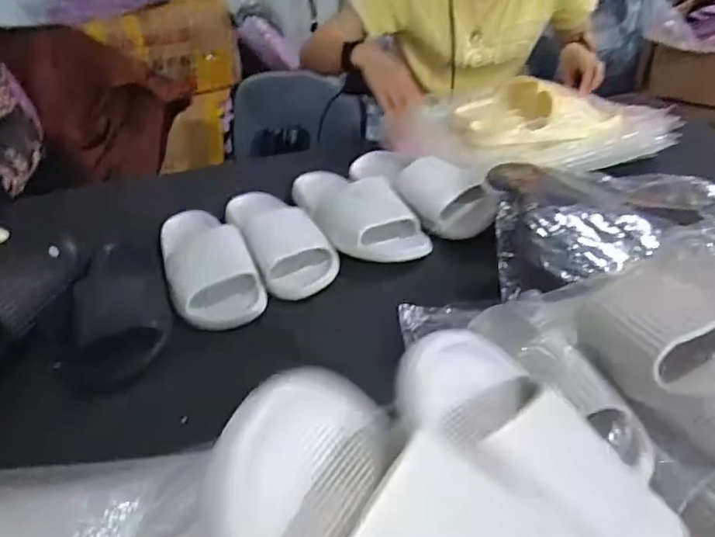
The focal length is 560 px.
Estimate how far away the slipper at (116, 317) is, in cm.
71.4
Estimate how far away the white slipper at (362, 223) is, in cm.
80.4
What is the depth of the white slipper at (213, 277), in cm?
75.9
